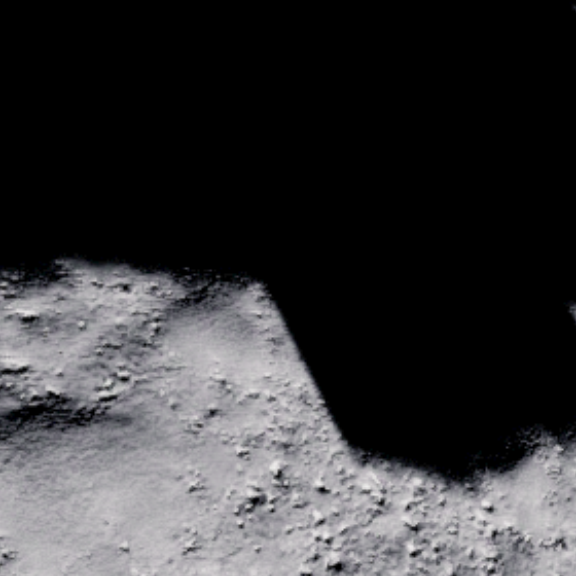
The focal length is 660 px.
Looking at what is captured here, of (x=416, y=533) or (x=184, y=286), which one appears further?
(x=184, y=286)

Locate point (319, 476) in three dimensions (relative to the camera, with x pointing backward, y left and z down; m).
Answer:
(-5.09, -0.25, 1.31)

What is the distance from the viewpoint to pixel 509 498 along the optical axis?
19.0 feet

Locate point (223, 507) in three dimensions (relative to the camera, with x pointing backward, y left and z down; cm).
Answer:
(-461, 40, 136)

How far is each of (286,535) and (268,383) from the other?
3.77 ft

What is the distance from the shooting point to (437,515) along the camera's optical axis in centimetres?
534

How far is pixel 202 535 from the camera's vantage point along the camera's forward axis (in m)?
4.43

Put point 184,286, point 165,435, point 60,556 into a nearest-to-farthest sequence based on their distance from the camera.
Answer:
point 60,556
point 165,435
point 184,286

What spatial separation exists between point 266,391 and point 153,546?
1455 millimetres

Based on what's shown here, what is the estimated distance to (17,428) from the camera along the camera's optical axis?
4324 millimetres

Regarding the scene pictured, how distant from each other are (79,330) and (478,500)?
3.42 meters

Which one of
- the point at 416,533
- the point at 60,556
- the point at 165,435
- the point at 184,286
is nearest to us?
the point at 60,556

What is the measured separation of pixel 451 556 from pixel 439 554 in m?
0.11

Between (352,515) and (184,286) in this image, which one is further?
(184,286)

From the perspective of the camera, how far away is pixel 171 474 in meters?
4.59

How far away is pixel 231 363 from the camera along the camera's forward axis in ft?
17.7

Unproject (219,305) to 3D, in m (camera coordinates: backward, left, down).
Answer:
(-5.73, 0.57, 0.10)

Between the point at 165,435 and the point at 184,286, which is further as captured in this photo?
the point at 184,286

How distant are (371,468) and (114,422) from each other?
6.51ft

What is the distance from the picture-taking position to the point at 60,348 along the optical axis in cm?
480

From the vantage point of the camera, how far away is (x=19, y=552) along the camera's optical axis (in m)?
3.92

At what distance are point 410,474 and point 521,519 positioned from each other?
1061 mm

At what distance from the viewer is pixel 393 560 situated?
16.1ft
